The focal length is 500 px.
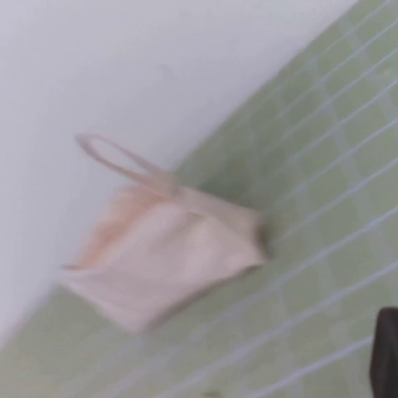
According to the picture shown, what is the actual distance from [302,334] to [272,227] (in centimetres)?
10.4

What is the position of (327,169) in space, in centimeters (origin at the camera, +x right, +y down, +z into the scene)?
(10.5, -2.4, 40.7)

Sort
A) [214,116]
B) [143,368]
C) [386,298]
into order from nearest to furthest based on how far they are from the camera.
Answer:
[386,298], [143,368], [214,116]

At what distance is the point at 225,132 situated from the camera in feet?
1.846

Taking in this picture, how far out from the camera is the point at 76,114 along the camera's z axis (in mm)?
550

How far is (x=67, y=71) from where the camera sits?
1.694 ft

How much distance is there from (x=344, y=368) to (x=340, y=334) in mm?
23

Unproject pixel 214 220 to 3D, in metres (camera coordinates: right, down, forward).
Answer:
(0.011, 0.016, 0.370)

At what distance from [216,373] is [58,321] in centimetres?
33.4

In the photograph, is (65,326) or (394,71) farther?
(65,326)

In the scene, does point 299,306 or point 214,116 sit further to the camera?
point 214,116

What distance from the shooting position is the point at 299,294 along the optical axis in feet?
1.190

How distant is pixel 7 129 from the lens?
1.809ft

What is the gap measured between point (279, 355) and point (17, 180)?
39.1 cm

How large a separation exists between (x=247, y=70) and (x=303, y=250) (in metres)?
0.245

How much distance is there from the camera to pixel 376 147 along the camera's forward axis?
38.0 cm

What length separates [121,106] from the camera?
1.810ft

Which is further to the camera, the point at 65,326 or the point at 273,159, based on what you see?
the point at 65,326

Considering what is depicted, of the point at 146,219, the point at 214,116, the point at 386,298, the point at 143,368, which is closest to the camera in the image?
the point at 386,298

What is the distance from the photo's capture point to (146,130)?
57.5 centimetres

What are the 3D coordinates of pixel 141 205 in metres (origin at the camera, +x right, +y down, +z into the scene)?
(-0.051, 0.005, 0.438)

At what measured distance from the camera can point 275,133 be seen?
0.489 metres

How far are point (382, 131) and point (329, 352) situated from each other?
0.173 m
